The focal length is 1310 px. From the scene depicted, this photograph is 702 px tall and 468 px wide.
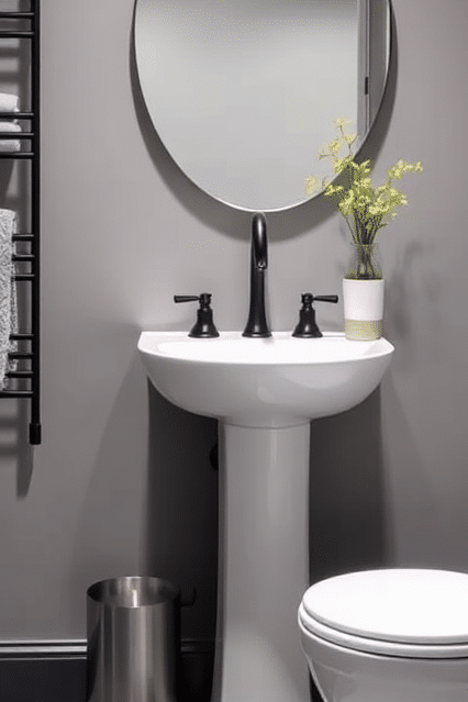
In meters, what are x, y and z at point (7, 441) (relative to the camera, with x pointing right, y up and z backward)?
(-0.52, -0.20, -3.00)

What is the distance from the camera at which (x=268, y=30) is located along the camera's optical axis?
9.62 feet

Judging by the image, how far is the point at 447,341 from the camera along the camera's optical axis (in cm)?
302

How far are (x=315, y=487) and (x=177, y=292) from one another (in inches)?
21.8

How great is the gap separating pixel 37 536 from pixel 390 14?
1432mm

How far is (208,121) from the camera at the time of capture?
295 cm

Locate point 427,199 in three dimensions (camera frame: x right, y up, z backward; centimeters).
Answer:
(44, 35, -299)

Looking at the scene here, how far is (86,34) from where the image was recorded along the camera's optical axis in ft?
9.59

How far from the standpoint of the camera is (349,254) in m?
3.00

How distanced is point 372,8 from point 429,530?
3.94 ft

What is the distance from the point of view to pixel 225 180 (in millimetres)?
2964

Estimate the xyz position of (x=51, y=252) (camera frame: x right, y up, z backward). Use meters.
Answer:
(-0.41, 0.22, -2.97)

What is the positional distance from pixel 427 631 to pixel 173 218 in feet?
3.95

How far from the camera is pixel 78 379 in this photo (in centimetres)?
300

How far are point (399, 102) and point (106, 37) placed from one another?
68 centimetres

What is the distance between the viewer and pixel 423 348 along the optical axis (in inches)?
119

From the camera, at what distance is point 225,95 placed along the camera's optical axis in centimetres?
295

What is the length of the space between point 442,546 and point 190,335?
0.78 meters
